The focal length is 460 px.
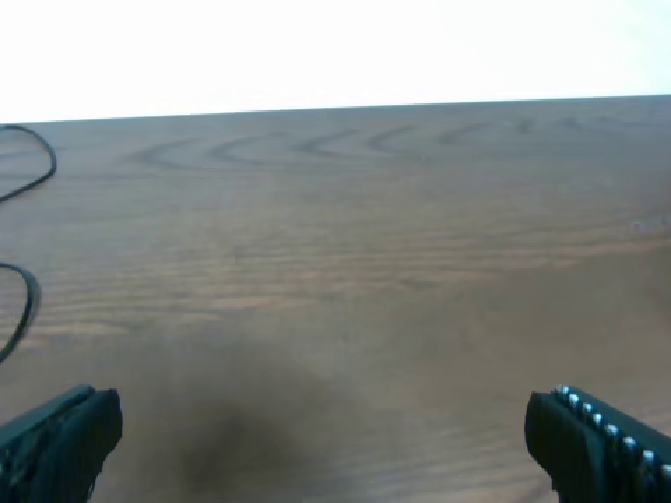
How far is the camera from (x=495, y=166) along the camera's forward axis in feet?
1.93

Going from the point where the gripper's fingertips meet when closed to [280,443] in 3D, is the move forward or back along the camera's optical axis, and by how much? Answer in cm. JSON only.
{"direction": "forward", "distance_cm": 21.4}

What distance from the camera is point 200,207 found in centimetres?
47.5

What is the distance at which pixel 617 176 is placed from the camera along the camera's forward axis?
0.60 metres

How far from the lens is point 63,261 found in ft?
1.32

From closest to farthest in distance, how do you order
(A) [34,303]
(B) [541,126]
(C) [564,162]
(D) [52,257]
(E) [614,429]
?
(E) [614,429], (A) [34,303], (D) [52,257], (C) [564,162], (B) [541,126]

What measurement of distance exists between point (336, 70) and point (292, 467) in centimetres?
51.2

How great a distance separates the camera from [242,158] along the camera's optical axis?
0.55 metres

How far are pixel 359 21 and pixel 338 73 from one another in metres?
0.07

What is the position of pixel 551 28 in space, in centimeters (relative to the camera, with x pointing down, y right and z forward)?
(-33.0, 31.9, 67.3)

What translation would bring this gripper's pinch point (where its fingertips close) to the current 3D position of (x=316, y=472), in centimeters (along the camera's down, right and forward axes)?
(11.3, -1.0, 20.3)

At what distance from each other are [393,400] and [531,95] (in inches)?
24.06

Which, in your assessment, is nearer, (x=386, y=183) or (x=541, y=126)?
(x=386, y=183)

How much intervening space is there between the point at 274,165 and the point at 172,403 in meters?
0.31

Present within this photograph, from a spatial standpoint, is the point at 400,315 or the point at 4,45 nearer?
the point at 400,315

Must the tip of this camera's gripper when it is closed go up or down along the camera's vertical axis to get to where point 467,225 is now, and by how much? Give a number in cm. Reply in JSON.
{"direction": "up", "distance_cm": 6.2}

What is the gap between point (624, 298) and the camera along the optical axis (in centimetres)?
44.4

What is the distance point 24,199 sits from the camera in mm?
459

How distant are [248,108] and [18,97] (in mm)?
277

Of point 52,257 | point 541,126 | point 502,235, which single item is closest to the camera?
point 52,257

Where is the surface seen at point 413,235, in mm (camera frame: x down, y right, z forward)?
(-17, 81, 478)

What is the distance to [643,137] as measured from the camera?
69.3 centimetres

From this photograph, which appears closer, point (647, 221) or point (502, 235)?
point (502, 235)

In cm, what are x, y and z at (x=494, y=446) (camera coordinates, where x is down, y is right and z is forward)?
(13.9, 11.3, 32.4)

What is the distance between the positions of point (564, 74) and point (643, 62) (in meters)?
0.15

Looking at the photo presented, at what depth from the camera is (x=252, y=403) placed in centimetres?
32.8

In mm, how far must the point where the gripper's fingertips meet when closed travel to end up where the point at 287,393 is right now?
253
